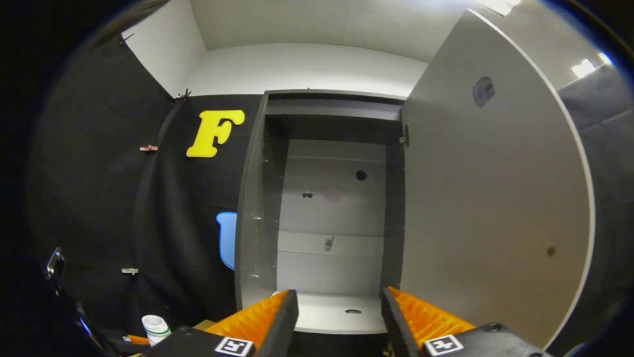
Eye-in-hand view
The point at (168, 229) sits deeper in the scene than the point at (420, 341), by 0.805 meters.
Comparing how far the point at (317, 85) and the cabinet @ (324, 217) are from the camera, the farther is the point at (317, 85).
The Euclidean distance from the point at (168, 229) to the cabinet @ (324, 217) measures 0.816 meters.
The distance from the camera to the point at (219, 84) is 1.188 meters.
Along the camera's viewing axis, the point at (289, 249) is 0.698 meters out.
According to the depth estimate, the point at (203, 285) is 0.810 meters from the camera.
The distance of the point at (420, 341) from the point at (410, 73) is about 2.071 meters.
